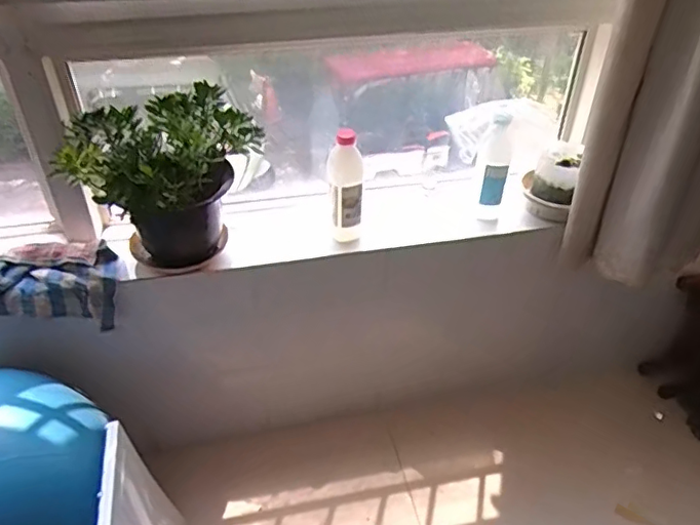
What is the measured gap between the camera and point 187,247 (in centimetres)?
118.8

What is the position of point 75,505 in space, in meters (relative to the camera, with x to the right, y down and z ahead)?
(-0.534, 0.472, 1.144)

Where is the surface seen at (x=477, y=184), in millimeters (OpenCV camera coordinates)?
(287, -177, 1323)

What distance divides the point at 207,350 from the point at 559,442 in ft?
3.137

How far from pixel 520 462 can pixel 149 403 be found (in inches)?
37.76

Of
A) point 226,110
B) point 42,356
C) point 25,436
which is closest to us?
point 25,436

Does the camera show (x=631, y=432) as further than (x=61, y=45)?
Yes

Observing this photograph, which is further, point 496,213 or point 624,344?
point 624,344

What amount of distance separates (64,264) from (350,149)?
633 millimetres

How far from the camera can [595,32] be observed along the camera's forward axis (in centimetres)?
128.9

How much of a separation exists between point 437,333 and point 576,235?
1.685 ft

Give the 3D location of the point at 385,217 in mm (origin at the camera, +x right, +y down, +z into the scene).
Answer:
(80, -101, 1324)

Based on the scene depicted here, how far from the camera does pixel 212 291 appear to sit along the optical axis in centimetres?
134.8

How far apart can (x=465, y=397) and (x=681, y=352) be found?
601mm

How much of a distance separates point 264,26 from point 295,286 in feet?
2.049

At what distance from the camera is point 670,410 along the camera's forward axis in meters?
1.587

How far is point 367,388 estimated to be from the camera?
167.7 centimetres

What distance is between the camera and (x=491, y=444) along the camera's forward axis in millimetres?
1554

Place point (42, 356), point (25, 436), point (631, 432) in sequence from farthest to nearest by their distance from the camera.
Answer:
1. point (631, 432)
2. point (42, 356)
3. point (25, 436)

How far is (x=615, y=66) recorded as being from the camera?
1.095 metres

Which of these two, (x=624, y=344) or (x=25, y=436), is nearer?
(x=25, y=436)

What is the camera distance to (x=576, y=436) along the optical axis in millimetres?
1588

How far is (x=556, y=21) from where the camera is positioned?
127.0 centimetres
